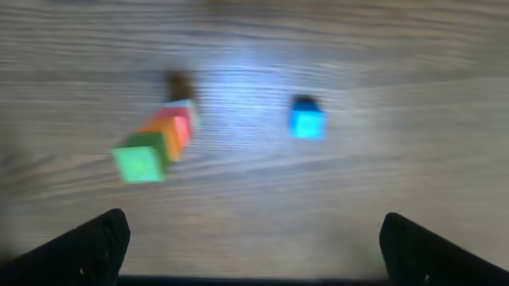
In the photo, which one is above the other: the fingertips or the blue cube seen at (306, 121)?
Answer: In the photo, the blue cube seen at (306, 121) is above the fingertips.
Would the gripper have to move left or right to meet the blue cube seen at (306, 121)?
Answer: Right, I think.
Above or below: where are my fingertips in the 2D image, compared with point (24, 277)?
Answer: The fingertips appear above point (24, 277) in the 2D image.
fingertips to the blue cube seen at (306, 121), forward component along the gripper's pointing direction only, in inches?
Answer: About 5.7 inches, forward only.
